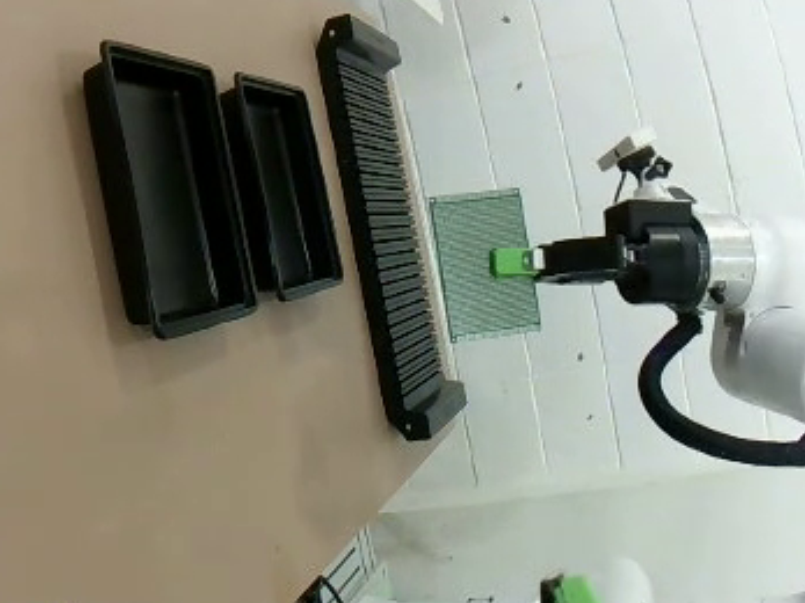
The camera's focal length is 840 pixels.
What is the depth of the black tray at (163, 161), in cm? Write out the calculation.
Real size ≈ 18.9 cm
Edge pixels: (142, 50), (195, 330)
Size in pixels = √((195 − 142)² + (330 − 50)²) = 285 px
Depth = focal length × real size ÷ size in pixels = 840 × 18.9 ÷ 285 = 55.7 cm
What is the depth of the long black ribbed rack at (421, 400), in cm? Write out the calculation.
Real size ≈ 47.1 cm
Edge pixels: (350, 16), (431, 435)
Size in pixels = √((431 − 350)² + (435 − 16)²) = 427 px
Depth = focal length × real size ÷ size in pixels = 840 × 47.1 ÷ 427 = 92.7 cm
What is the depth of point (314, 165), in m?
0.765
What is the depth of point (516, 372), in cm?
209.3
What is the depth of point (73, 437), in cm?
45.4
